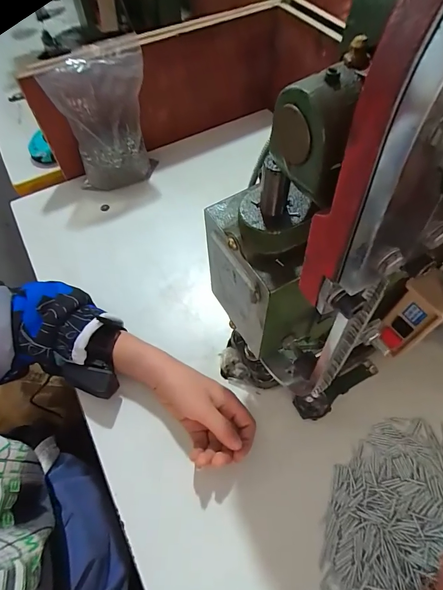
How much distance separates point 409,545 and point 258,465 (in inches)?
6.76

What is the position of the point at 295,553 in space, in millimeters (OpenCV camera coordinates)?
(81, 281, 367)

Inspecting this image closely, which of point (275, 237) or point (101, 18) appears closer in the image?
point (275, 237)

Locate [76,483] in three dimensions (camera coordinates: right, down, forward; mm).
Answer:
(-205, 267, 477)

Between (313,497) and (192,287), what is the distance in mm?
316

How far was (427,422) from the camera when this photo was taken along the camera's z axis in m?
0.423

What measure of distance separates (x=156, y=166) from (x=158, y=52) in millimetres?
195

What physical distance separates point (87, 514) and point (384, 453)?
0.389m

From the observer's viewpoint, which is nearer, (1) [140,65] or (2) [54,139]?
(1) [140,65]

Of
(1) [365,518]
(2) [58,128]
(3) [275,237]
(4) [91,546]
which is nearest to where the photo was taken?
(3) [275,237]

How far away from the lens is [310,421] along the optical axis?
16.57 inches

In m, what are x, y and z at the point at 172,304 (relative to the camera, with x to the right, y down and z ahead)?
(-0.075, 0.014, 0.512)

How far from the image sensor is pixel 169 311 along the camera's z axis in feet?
1.663

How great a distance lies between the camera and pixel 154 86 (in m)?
0.628

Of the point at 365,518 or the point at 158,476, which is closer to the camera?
the point at 365,518

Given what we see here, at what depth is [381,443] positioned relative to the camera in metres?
0.411

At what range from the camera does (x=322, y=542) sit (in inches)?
14.29

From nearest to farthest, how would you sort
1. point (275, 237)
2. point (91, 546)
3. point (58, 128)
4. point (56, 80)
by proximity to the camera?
point (275, 237) < point (91, 546) < point (56, 80) < point (58, 128)

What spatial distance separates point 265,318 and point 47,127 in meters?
0.562

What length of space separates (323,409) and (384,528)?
132 mm

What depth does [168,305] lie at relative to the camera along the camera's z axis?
512mm

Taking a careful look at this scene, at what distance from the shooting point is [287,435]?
420 millimetres

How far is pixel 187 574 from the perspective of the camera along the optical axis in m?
0.382
